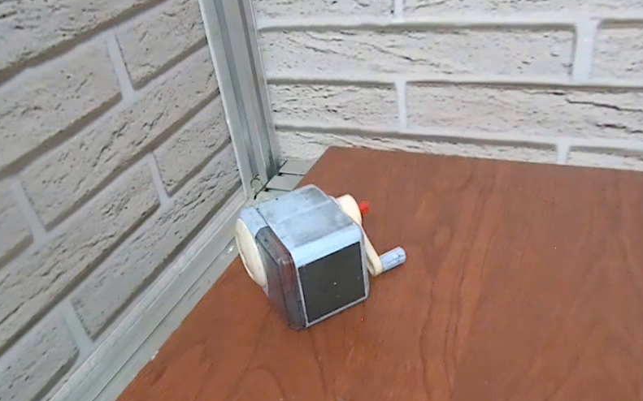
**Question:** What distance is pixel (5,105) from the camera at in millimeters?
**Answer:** 343 millimeters.

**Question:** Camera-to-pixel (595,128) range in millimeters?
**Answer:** 452 millimeters.

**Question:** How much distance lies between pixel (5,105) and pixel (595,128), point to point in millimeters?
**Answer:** 431 millimeters.

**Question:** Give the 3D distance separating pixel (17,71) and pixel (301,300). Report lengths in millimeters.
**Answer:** 217 millimeters.

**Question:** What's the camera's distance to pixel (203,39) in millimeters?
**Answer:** 516 millimeters.

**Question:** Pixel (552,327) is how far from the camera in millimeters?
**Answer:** 321 millimeters.

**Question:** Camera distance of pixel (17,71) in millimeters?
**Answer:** 349 millimeters.

